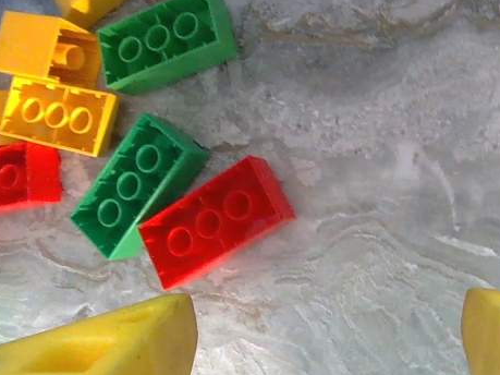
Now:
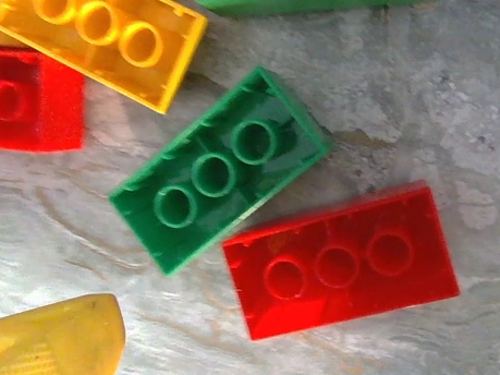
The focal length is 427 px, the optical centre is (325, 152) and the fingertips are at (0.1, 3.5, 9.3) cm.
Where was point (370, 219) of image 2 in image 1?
[222, 186]
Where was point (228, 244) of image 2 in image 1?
[141, 227]
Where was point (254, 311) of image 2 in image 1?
[163, 269]
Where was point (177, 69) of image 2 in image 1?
[100, 127]
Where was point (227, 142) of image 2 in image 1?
[135, 163]
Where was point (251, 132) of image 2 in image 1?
[146, 152]
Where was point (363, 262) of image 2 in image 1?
[223, 216]
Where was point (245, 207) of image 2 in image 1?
[150, 201]
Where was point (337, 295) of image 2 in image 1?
[213, 244]
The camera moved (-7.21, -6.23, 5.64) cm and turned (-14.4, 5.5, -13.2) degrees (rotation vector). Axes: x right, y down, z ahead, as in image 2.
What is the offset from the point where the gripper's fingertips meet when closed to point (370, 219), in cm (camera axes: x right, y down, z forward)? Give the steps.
Match in image 1: (222, 186)
Lens distortion: small
With the camera's turn undone = (222, 186) rotated by (14.4, -5.5, 13.2) degrees = (183, 47)
Disparity in x = 183 - 370 = -187 px
Pixels from centre = 183 - 325 = -142 px
Depth = (focal length * move right - pixels from centre * move ahead) / disparity = (427 * (-7.21) - (-142) * 5.64) / (-187) = (-3078.67 - (-800.88)) / (-187) = -2277.79 / (-187) = 12.2 cm
Right of the camera = (x - centre x) * depth / focal length = (370 - 325) * 12.2 / 427 = 1.3 cm
Down from the camera = (y - centre y) * depth / focal length = (219 - 152) * 12.2 / 427 = 1.9 cm
Offset = (right, down, depth) - fingertips = (1.3, 1.9, 12.2) - (0.1, 3.5, 9.3) = (1.2, -1.6, 2.9) cm
Between the fingers? no
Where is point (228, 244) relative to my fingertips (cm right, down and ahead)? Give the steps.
Match in image 1: (141, 227)
Lens distortion: small
With the camera's turn undone = (141, 227) rotated by (14.4, -5.5, 13.2) degrees = (90, 70)
Disparity in y = 70 - 244 = -174 px
Pixels from centre = 70 - 152 = -82 px
Depth = (focal length * move down - pixels from centre * move ahead) / disparity = (427 * (-6.23) - (-82) * 5.64) / (-174) = (-2660.21 - (-462.48)) / (-174) = -2197.73 / (-174) = 12.6 cm
Right of the camera = (x - centre x) * depth / focal length = (228 - 325) * 12.6 / 427 = -2.9 cm
Down from the camera = (y - centre y) * depth / focal length = (244 - 152) * 12.6 / 427 = 2.7 cm
Offset = (right, down, depth) - fingertips = (-2.9, 2.7, 12.6) - (0.1, 3.5, 9.3) = (-3.0, -0.8, 3.3) cm
Between the fingers? no
